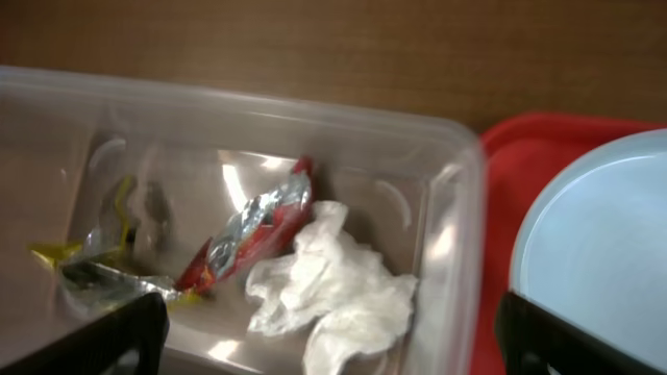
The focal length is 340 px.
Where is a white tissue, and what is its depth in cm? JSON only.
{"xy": [329, 282], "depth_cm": 20.4}
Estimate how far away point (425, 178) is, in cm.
23.8
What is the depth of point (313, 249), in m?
0.206
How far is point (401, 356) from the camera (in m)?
0.229
